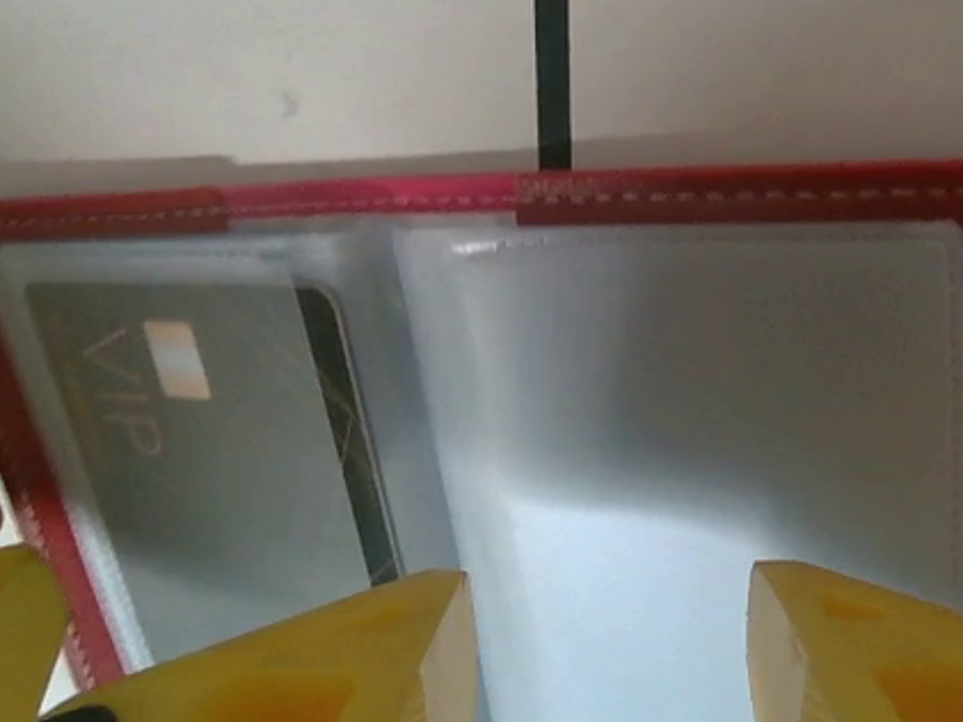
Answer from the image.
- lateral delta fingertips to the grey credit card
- Maybe 2.1 in left.
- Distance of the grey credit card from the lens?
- Approximately 4.8 in.
